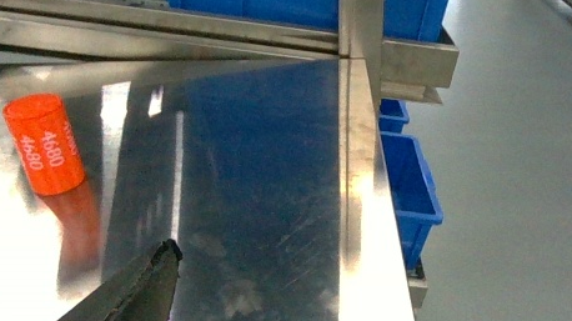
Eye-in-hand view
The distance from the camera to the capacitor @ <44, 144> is 0.433 m.
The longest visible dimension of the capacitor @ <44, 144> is 0.095 m.
